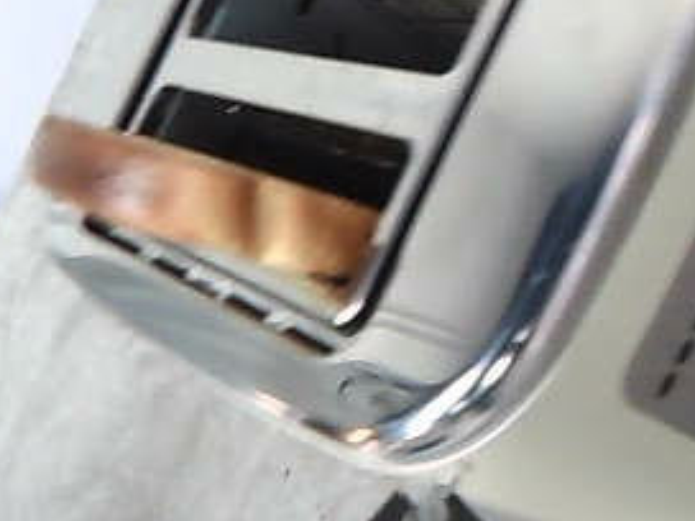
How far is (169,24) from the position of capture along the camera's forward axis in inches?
14.93

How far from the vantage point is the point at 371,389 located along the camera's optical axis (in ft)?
0.77

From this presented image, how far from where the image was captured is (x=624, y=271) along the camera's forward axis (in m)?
0.22

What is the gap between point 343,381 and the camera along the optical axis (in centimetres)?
24.3

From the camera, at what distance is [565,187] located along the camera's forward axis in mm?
220

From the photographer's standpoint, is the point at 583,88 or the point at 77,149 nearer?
the point at 583,88

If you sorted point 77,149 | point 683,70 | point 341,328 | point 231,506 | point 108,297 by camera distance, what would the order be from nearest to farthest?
point 683,70, point 341,328, point 77,149, point 108,297, point 231,506

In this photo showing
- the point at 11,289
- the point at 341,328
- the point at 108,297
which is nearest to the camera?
the point at 341,328

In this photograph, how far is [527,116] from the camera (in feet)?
0.77

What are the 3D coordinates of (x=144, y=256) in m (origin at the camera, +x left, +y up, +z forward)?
(0.058, 0.001, 0.338)

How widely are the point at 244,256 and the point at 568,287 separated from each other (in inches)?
3.28

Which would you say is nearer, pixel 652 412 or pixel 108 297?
pixel 652 412

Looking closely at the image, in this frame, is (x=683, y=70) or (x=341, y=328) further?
(x=341, y=328)

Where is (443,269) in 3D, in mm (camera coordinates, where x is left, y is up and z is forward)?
(-20, -2, 234)

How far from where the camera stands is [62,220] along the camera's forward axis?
15.30 inches

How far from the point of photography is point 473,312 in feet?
0.73

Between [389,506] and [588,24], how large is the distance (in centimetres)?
14.0

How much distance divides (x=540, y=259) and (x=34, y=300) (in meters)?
0.67

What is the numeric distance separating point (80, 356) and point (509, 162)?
56.1 cm

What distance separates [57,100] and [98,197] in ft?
2.31

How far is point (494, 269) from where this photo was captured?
0.737 feet

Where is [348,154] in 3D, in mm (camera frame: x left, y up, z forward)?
(0, 27, 299)

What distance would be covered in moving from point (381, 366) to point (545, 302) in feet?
0.13
